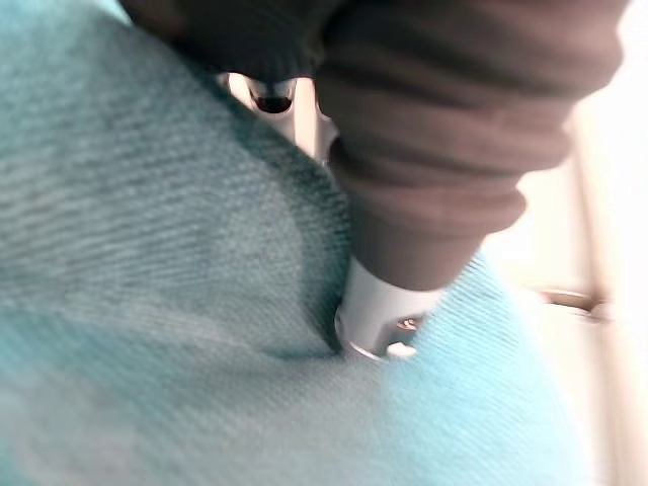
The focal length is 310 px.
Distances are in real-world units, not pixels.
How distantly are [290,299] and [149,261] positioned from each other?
2.07 inches

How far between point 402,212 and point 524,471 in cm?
14.8

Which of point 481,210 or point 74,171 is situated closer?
point 481,210

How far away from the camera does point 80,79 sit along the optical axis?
9.6 cm

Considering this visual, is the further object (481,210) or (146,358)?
(146,358)

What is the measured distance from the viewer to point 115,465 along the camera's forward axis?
105 millimetres

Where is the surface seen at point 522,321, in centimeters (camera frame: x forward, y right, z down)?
(11.3, 7.1, 2.6)

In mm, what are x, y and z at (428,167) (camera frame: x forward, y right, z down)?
(66, 21, -18)

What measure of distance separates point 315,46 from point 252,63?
0.037 metres

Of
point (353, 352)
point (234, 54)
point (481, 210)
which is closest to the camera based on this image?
point (481, 210)

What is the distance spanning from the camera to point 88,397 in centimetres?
10.8

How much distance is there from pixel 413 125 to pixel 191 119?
7.8 centimetres

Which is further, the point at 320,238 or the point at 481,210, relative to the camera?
the point at 320,238

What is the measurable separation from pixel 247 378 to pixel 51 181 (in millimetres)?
96

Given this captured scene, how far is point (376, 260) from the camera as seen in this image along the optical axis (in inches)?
3.50

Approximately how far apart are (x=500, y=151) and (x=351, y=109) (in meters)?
0.032

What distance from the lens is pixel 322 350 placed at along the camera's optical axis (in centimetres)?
13.1

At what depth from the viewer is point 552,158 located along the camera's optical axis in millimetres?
65

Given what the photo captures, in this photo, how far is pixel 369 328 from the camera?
0.363 feet

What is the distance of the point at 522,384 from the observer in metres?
0.129

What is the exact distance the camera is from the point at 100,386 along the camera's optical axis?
11.1 cm

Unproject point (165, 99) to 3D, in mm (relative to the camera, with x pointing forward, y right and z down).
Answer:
(101, -55, -50)

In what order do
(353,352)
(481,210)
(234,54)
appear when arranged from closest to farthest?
(481,210), (234,54), (353,352)
